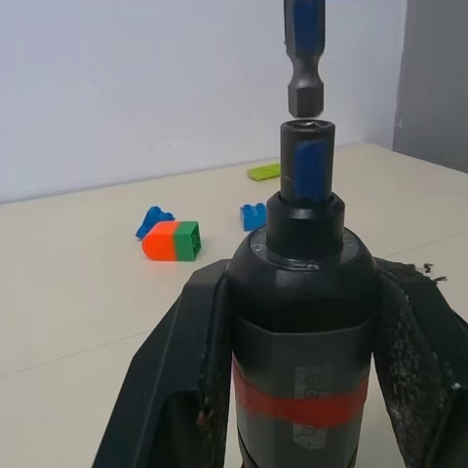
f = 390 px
Teleop here, how wide is the orange-green brick so I can set the jaws? Give it in centimetres.
5.5cm
Which is closer to the camera if you compare the orange-green brick and the electric screwdriver?
the electric screwdriver
